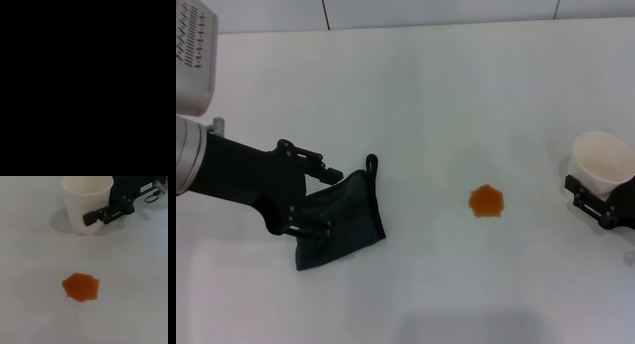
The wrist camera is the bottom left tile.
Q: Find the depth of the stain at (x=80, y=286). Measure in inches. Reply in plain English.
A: The camera sees the stain at (x=80, y=286) at a depth of 15.4 inches.
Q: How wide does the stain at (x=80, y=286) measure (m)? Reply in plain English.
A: The physical width of the stain at (x=80, y=286) comes out to 0.048 metres.
